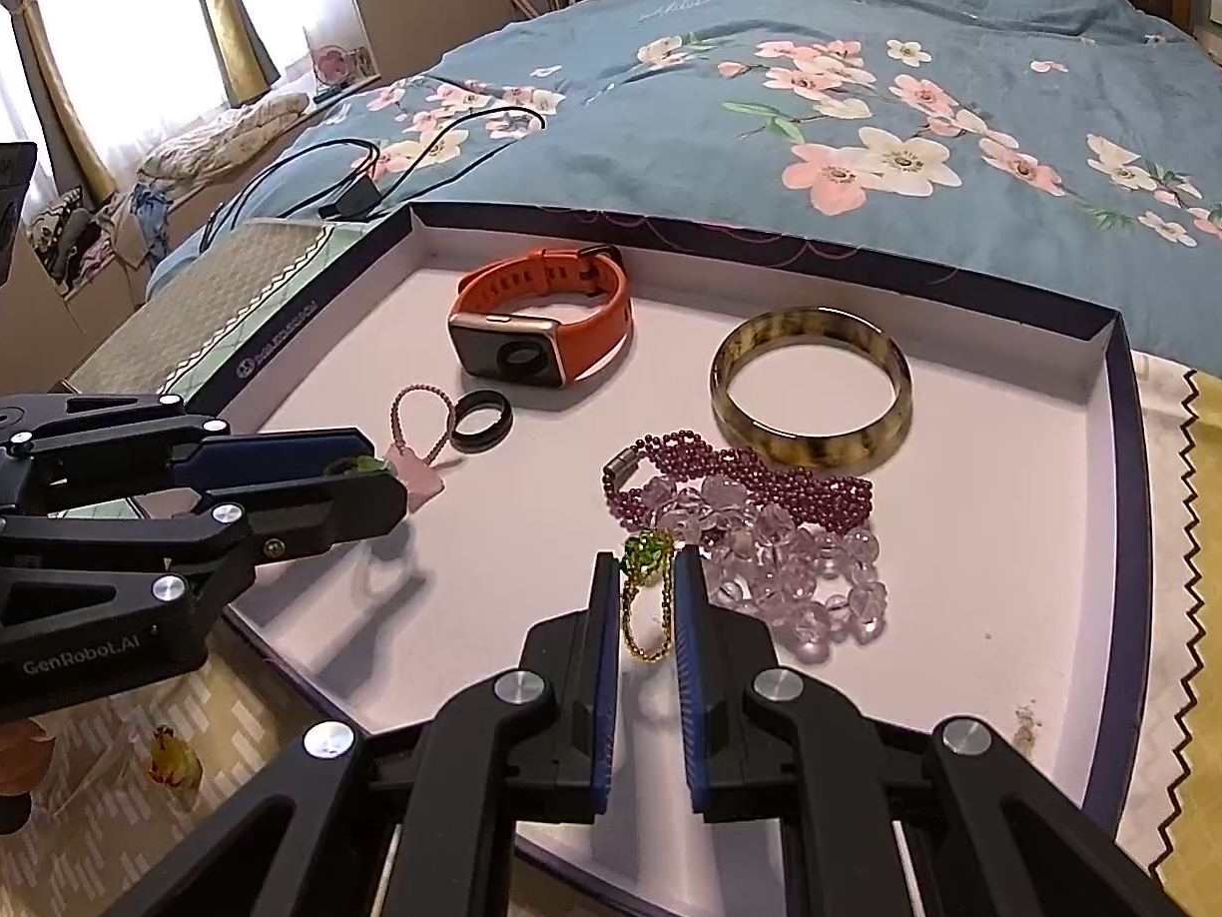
The vector from the watch at pixel [501, 348] to the tray at pixel [1012, 501] has a length of 6.4 inches.
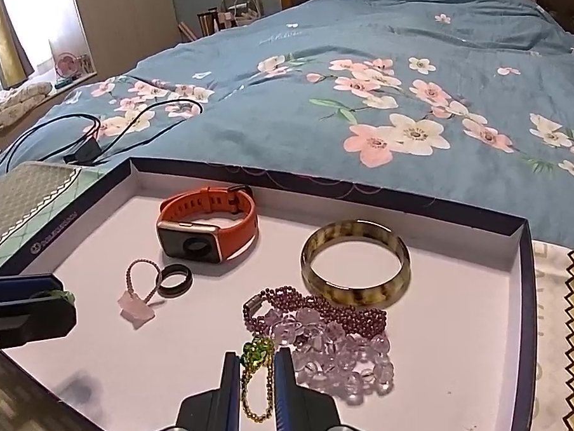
The vector from the watch at pixel [182, 239] to the blue floral quilt at pixel [447, 93] has a length of 24.5 inches.
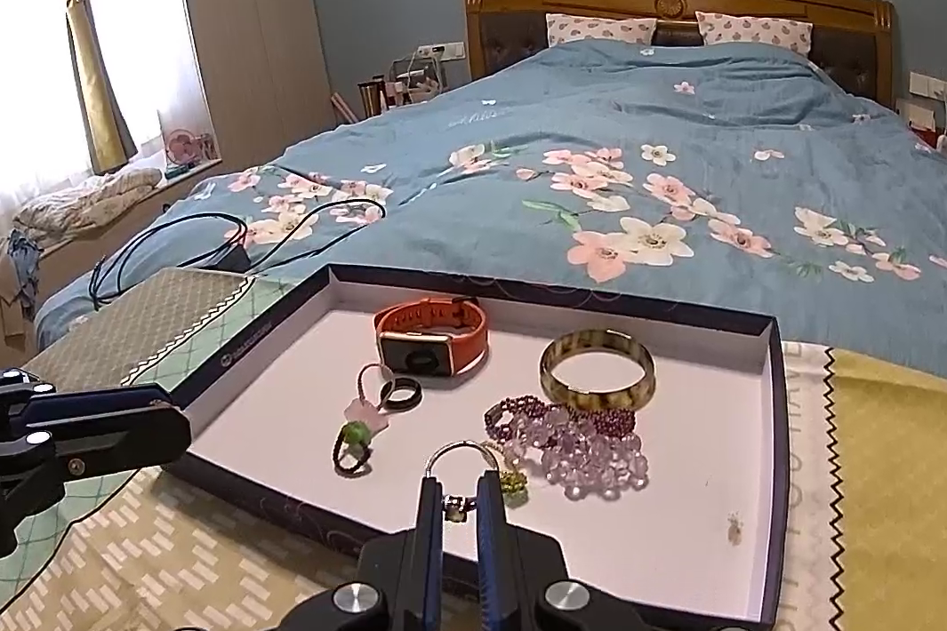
The vector from the orange smartwatch at pixel [414, 343] to the white tray at pixel [691, 544] has a length of 6.9 inches.
